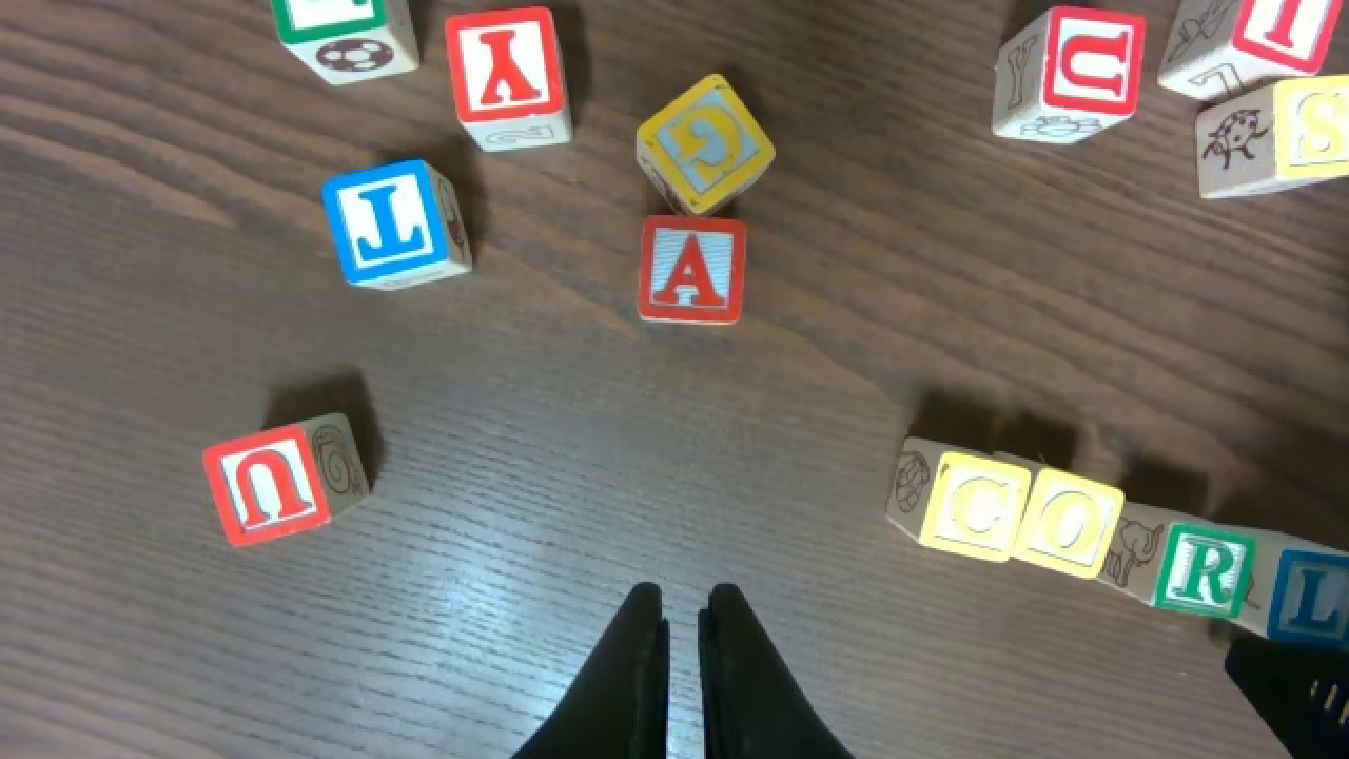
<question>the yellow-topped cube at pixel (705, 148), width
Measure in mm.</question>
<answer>approximately 33 millimeters</answer>
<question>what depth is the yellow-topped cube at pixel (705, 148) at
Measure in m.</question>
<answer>approximately 0.197 meters</answer>
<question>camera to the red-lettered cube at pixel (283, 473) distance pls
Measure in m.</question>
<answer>approximately 0.195 meters</answer>
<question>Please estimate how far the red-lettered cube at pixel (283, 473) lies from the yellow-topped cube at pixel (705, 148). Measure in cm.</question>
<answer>approximately 15.2 centimeters</answer>
